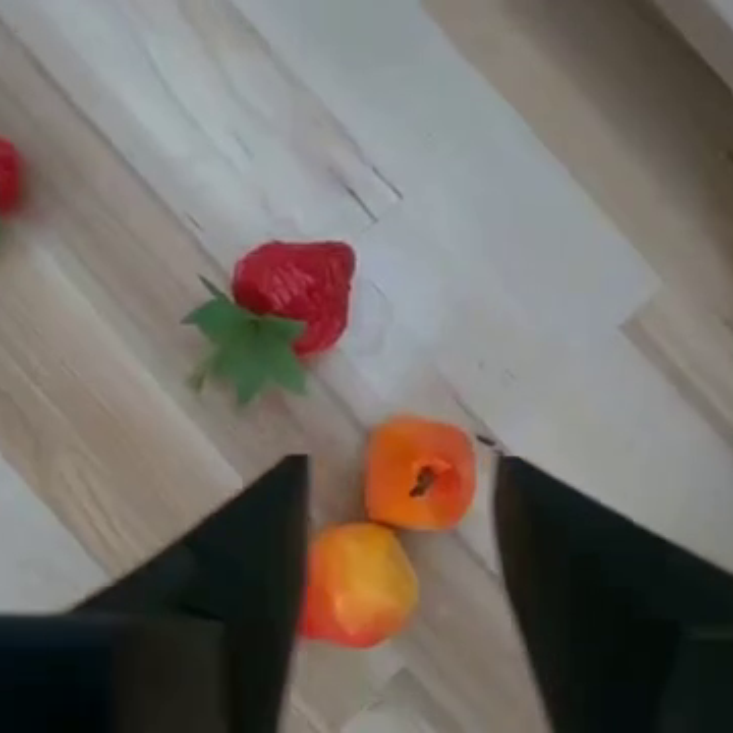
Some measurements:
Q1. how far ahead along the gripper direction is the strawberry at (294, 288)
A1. Around 62 mm forward.

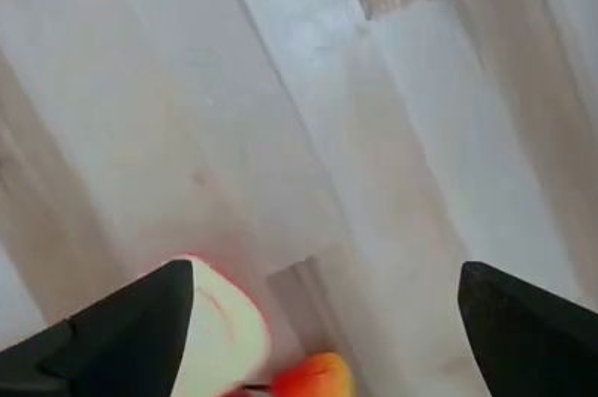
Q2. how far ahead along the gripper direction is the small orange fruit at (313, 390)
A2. Around 63 mm forward.

